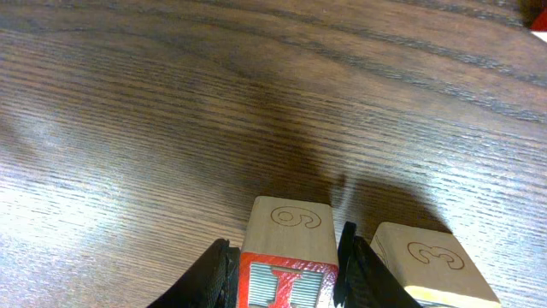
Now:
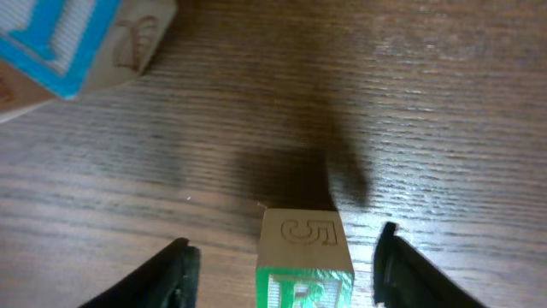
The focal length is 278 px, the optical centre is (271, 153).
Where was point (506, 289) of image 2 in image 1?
out of view
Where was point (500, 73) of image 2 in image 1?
out of view
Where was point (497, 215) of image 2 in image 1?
out of view
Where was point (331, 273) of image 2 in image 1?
moved
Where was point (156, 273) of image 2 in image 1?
on the gripper
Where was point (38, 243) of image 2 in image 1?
out of view
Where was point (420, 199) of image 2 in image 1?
out of view
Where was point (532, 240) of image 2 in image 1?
out of view
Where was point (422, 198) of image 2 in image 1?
out of view
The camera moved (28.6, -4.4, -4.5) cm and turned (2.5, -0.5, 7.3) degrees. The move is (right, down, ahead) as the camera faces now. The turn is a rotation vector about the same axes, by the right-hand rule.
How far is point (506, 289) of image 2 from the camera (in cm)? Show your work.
In image 1: out of view, so can't triangulate
Estimated depth ≈ 12.2 cm
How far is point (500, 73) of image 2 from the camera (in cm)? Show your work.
In image 1: out of view, so can't triangulate
Estimated depth ≈ 8.7 cm
